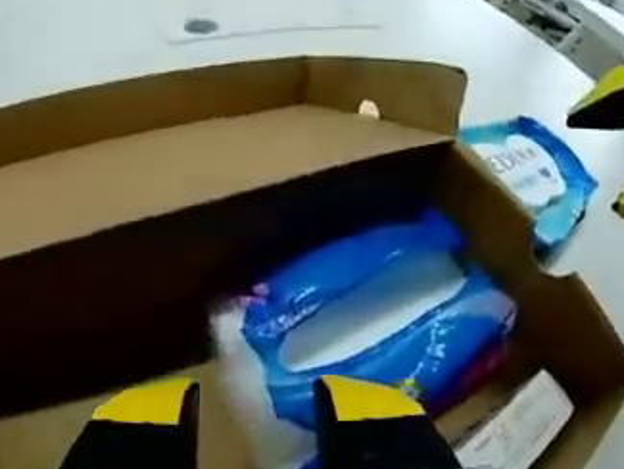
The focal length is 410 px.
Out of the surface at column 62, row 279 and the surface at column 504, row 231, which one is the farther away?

surface at column 504, row 231

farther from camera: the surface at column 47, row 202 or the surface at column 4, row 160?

surface at column 4, row 160

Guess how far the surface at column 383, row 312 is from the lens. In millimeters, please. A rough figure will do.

160

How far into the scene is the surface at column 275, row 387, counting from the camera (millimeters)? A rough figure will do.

142

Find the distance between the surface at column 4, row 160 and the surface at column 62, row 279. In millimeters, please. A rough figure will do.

153

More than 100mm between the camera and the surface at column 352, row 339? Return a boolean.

True

